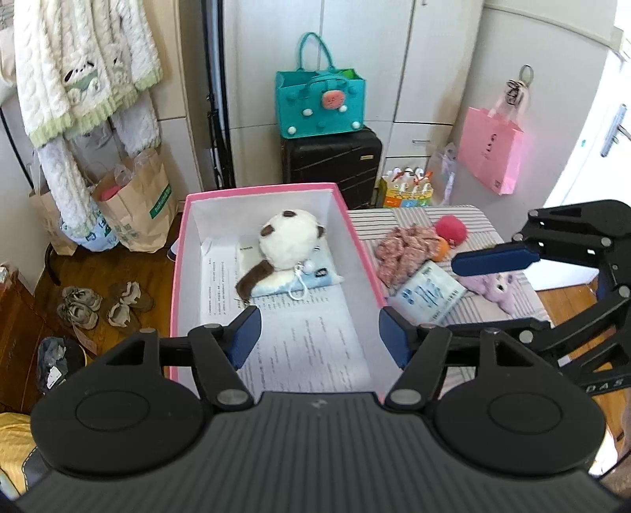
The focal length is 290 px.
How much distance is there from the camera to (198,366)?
7.2cm

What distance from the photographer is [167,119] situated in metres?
1.048

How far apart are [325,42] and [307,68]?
121 millimetres

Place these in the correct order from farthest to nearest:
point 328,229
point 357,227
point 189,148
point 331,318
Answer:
point 189,148 → point 357,227 → point 328,229 → point 331,318

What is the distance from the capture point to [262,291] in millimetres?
386

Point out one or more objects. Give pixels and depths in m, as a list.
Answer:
- white-and-brown panda plush [286, 241]: 0.372 m
- striped counter [485, 312]: 0.404 m
- pink pompom [450, 229]: 0.478 m
- pale blue pouch [312, 278]: 0.400 m
- pink box [180, 253]: 0.306 m
- small orange ball [442, 249]: 0.447 m

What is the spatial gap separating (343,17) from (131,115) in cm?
86.8

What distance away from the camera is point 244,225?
0.423 meters

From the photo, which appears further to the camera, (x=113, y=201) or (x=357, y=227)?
(x=113, y=201)

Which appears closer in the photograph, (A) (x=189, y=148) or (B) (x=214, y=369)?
(B) (x=214, y=369)

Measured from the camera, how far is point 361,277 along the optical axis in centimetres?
33.3

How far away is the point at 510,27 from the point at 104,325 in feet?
6.785

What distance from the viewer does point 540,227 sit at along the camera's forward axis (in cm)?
15.6

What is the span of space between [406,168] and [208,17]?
3.827 feet

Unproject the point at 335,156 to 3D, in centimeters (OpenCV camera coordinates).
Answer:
(6.0, -30.1, 99.6)

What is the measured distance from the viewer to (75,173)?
2.037ft

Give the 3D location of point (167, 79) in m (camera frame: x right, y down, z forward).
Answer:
(-0.591, -0.646, 0.917)

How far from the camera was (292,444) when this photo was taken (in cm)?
4.4
